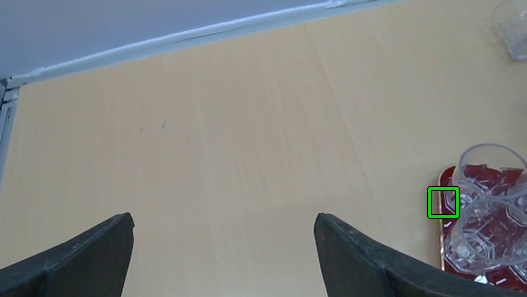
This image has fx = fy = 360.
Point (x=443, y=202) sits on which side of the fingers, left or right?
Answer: right
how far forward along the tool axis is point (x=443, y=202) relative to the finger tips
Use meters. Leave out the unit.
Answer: 0.151
